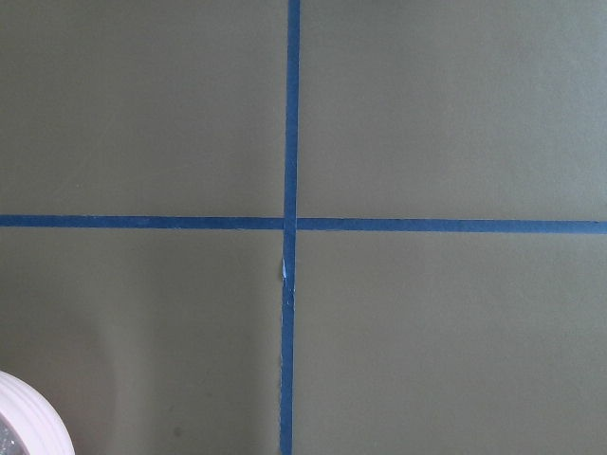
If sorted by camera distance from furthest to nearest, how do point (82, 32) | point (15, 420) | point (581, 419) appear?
point (82, 32) > point (581, 419) > point (15, 420)

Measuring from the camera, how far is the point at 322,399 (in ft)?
1.158

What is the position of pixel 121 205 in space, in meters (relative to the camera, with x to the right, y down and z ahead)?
(-0.152, -0.017, 0.365)

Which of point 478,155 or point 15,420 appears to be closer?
point 15,420

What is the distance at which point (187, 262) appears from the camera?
0.361 meters

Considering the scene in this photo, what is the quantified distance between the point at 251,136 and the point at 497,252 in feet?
0.731

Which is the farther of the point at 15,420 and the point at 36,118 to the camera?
the point at 36,118

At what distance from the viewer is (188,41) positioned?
37.1cm

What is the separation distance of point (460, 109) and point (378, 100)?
68 millimetres

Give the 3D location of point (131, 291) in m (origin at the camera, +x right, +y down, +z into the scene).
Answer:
(-0.142, 0.054, 0.361)

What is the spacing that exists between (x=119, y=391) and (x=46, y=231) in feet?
0.475

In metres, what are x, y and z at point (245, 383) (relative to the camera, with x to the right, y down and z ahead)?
(-0.048, 0.127, 0.355)

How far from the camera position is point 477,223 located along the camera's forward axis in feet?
1.175

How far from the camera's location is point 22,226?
14.39 inches

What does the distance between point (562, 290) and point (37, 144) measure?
45.1 cm

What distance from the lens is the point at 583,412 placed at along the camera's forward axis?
1.144ft

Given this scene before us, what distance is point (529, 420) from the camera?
0.349m

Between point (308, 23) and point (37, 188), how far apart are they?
0.875 ft

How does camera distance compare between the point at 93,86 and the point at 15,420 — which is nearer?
the point at 15,420

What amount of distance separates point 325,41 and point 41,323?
13.11 inches

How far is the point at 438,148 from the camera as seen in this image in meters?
0.362

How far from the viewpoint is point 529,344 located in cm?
35.2

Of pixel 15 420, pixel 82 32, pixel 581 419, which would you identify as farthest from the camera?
pixel 82 32
